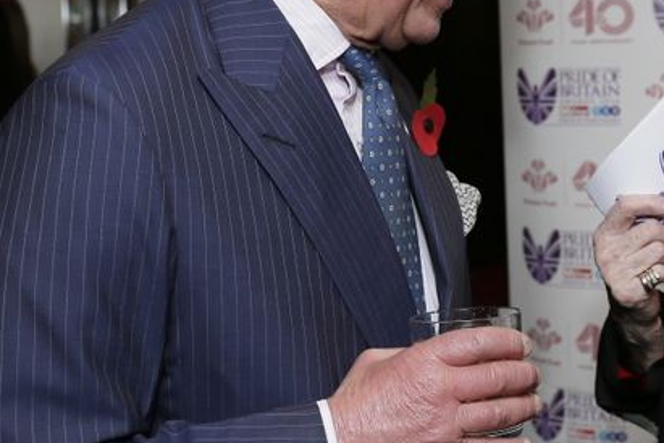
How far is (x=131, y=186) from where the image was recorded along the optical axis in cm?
133

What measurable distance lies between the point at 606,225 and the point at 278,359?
2.01ft

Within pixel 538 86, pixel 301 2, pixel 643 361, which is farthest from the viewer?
pixel 538 86

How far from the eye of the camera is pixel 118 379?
4.41 feet

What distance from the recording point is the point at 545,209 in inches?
117

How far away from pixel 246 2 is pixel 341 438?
0.49 meters

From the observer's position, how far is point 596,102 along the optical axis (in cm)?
286

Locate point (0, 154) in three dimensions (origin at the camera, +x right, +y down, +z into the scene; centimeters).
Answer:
(-31, -6, 135)

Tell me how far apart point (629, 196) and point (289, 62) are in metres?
0.56

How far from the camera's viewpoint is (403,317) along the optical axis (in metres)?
1.54

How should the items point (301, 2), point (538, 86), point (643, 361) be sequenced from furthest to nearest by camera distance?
point (538, 86) > point (643, 361) > point (301, 2)

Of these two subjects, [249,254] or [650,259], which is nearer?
[249,254]

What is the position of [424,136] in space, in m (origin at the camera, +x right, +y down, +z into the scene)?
(0.12, -0.11, 1.75)

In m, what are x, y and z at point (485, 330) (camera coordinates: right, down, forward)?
(0.15, 0.10, 1.32)

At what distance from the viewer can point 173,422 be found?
1356mm

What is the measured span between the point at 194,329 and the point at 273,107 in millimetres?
243

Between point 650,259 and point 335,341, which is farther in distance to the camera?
point 650,259

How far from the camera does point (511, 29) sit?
9.84ft

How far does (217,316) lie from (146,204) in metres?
0.14

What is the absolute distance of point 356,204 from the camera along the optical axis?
1492 mm

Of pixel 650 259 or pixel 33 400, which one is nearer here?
pixel 33 400

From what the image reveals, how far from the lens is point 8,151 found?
134 centimetres

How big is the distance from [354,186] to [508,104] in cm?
159
